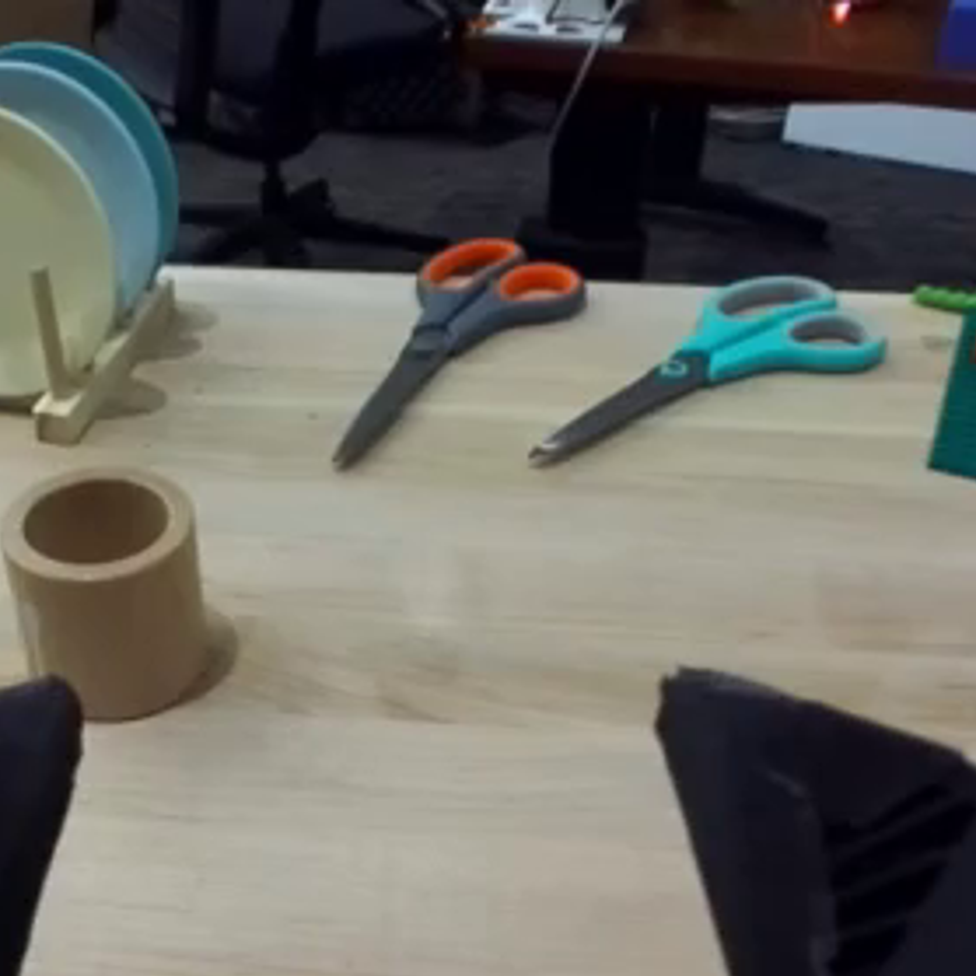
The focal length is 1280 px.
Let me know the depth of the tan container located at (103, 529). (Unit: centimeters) 41.2 cm
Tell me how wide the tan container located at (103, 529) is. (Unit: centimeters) 5.5 cm
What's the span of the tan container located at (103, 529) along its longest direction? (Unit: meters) 0.081 m
